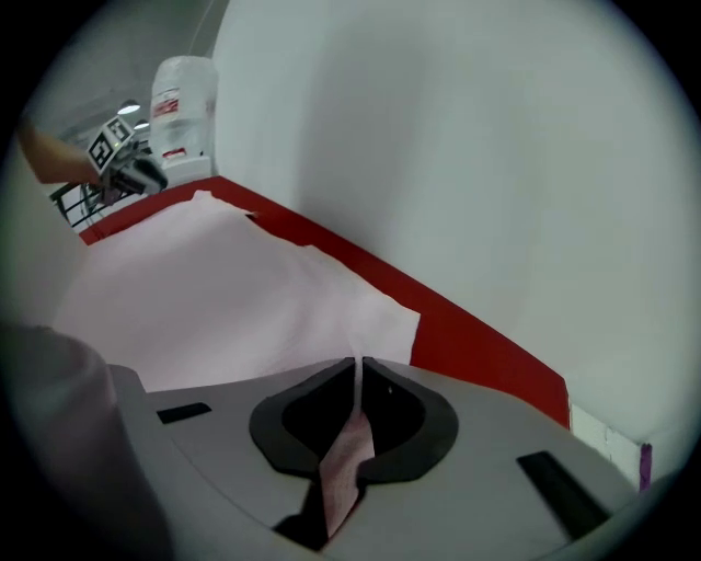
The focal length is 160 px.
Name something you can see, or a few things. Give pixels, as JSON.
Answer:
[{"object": "pink cloth", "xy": [220, 297]}]

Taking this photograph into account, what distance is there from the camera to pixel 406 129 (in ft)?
0.51

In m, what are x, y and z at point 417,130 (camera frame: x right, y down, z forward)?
(0.070, -0.172, 0.149)

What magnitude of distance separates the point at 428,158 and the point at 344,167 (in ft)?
0.41

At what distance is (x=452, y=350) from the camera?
158mm

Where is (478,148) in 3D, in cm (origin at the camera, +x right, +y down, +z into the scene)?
(12.6, -13.6, 12.4)

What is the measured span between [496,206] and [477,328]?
149mm

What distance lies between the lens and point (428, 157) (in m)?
0.16

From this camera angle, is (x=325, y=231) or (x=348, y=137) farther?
(x=325, y=231)

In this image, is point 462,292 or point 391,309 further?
point 462,292

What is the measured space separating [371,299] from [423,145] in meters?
0.19

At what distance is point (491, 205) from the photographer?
0.14m

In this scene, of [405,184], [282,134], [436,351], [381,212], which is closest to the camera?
[436,351]

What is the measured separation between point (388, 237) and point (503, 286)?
16.7 cm

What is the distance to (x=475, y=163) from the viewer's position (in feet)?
0.44

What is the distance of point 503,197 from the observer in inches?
5.17

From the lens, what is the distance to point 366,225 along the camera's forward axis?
24.9cm

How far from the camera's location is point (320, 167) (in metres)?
0.25
